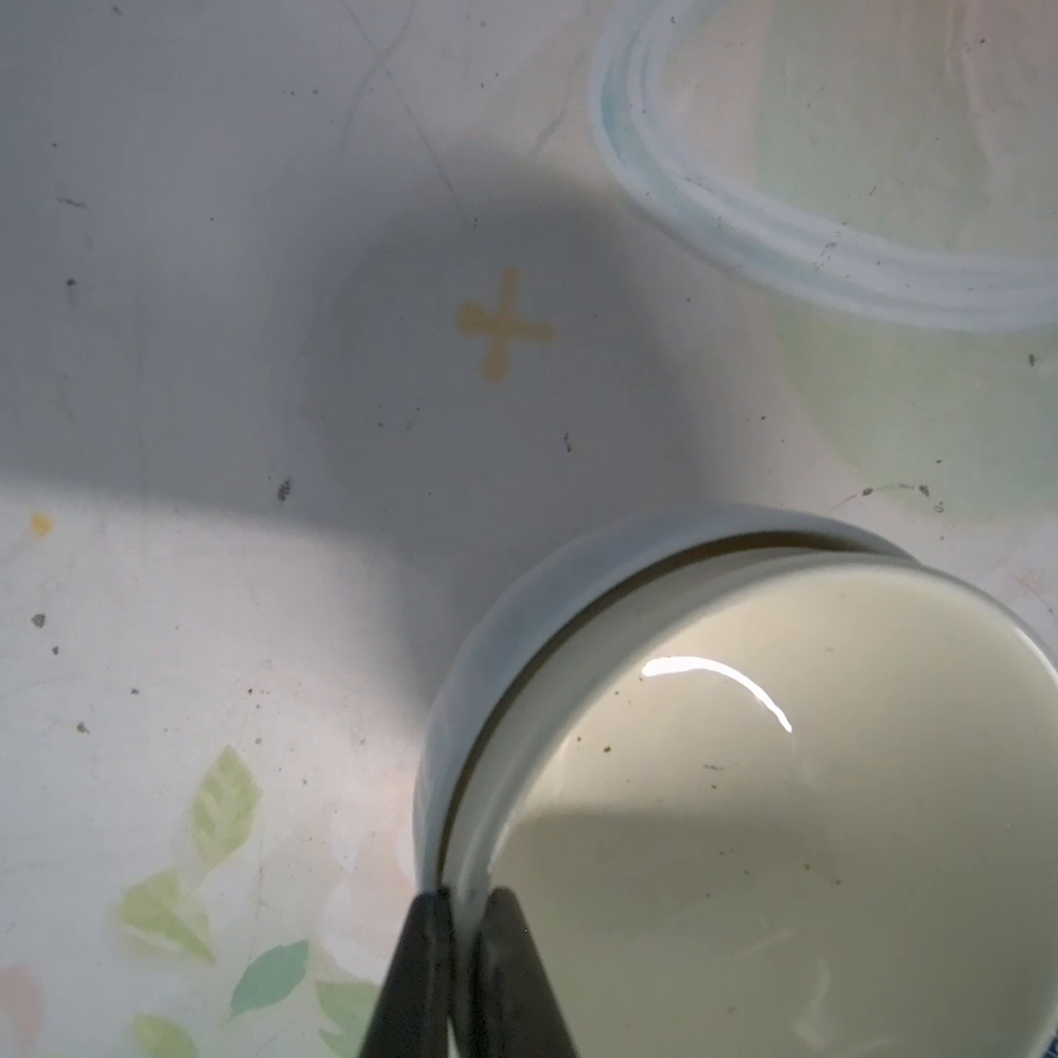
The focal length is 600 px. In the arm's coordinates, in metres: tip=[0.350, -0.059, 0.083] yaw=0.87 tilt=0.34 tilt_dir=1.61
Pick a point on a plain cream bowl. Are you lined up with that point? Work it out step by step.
Plain cream bowl: at (762, 760)
Spot straight below the gripper: (398, 692)
Error right in the picture ≈ 0.078 m
Error up in the picture ≈ -0.006 m
Picture right, in the arm's axes = (cos(yaw), sin(yaw)) = (cos(0.87), sin(0.87)) = (0.645, 0.764)
Picture up, in the arm's axes = (-sin(yaw), cos(yaw)) = (-0.764, 0.645)
Move = error right × picture right + error up × picture up = 0.078 × (0.645, 0.764) + (-0.006) × (-0.764, 0.645) = (0.055, 0.056) m
Goal = tip + move = (0.350, -0.059) + (0.055, 0.056) = (0.405, -0.003) m
Distance to move = √(0.055² + 0.056²) = 0.078 m
Lined up (within 0.02 m)? 0.078 ≥ 0.02, so no
